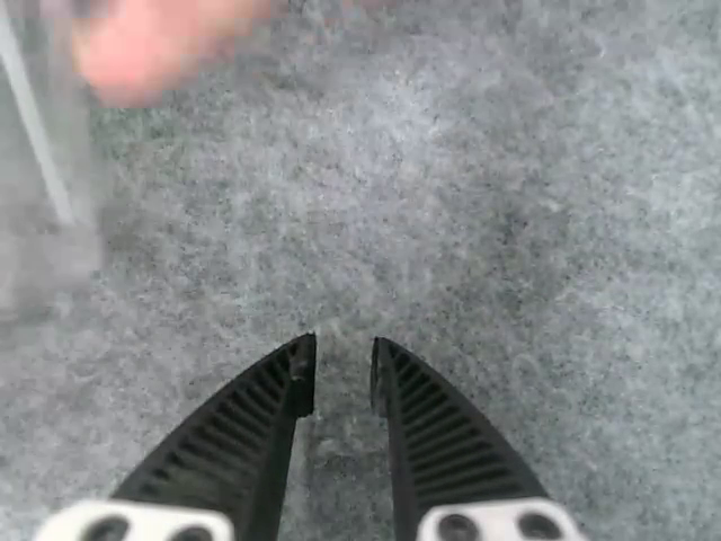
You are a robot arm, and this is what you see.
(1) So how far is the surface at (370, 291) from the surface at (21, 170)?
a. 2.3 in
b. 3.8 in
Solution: b
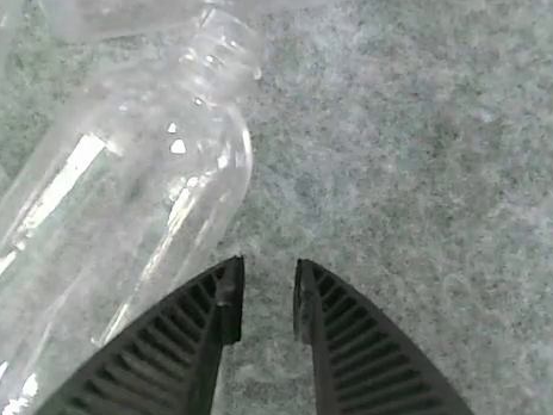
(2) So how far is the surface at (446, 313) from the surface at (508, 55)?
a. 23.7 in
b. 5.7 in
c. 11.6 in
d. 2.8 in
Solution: d
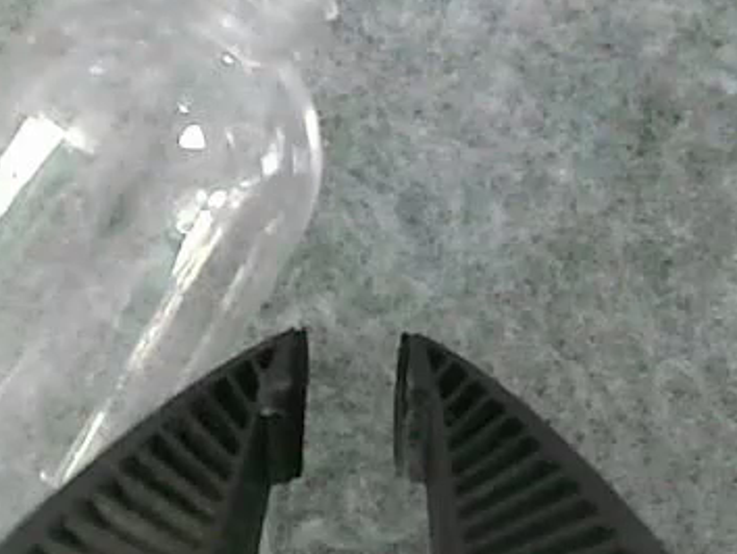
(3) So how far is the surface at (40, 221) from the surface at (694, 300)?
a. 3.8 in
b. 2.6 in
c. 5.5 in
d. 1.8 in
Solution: a
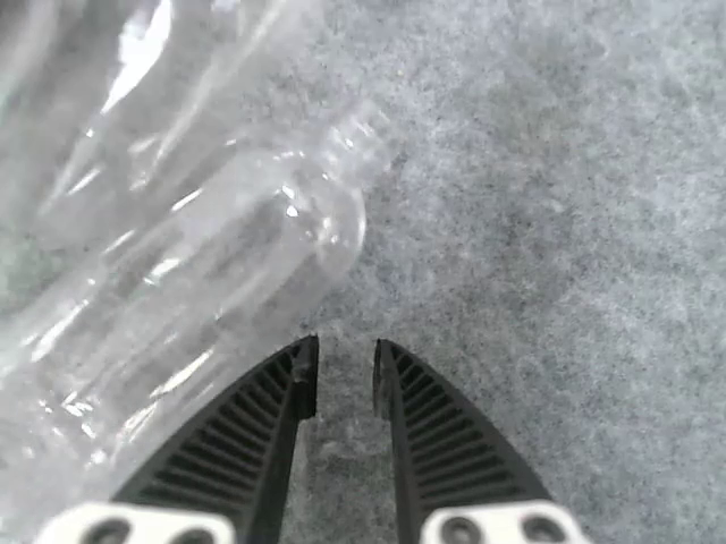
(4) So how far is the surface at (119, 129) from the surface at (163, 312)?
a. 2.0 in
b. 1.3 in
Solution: a
